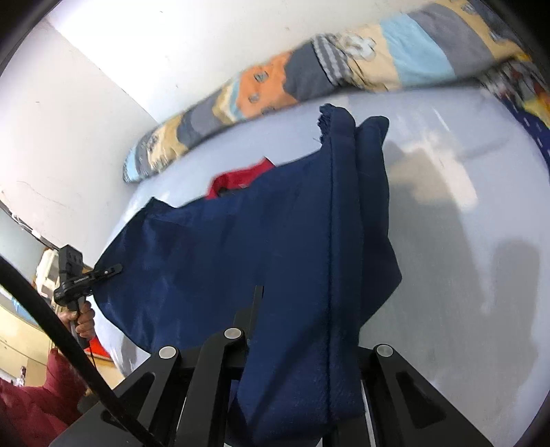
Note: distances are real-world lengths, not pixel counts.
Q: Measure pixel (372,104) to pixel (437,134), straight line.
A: Looks like 0.180 m.
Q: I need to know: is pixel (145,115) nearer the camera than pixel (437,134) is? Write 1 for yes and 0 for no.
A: 0
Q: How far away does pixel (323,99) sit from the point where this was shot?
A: It's about 0.451 m away.
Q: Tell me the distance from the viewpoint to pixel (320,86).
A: Its depth is about 0.402 m.
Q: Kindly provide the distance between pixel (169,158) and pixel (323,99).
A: They're about 0.694 m apart.
